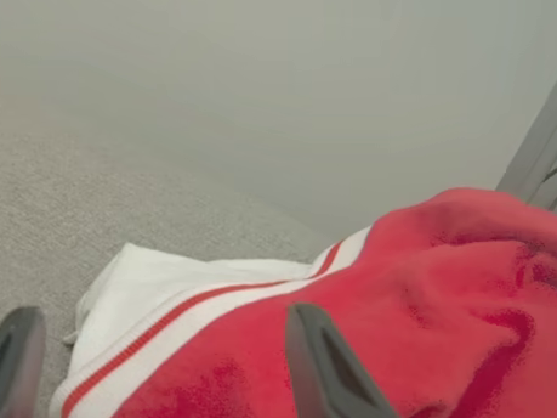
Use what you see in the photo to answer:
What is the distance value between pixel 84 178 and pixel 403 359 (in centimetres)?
25.5

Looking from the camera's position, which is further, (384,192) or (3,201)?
(384,192)

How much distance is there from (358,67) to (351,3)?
59mm

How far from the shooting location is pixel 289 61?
0.644 meters

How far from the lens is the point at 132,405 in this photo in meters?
0.124

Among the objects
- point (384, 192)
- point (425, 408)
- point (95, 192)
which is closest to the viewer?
point (425, 408)

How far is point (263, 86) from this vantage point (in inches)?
26.04

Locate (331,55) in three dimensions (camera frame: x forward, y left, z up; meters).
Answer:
(0.628, -0.048, 0.150)

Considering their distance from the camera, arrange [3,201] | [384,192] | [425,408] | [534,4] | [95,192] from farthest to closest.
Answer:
1. [384,192]
2. [534,4]
3. [95,192]
4. [3,201]
5. [425,408]

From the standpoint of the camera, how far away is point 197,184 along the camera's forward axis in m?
0.393

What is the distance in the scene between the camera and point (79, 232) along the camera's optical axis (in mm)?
282

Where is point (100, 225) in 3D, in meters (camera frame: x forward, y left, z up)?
(0.295, 0.090, -0.008)

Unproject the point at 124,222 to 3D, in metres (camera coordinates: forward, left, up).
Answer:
(0.307, 0.081, -0.007)

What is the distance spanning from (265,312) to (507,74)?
0.502m

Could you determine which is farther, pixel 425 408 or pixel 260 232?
pixel 260 232

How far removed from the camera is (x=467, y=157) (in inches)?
24.25

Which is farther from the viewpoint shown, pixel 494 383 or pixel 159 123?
pixel 159 123

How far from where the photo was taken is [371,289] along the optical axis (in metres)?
0.158

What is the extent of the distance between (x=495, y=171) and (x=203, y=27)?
1.076 ft

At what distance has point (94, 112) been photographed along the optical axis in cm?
74.6

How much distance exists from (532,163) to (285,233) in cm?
32.7

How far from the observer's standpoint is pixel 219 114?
69.0 cm

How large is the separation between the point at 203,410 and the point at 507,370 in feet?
0.224
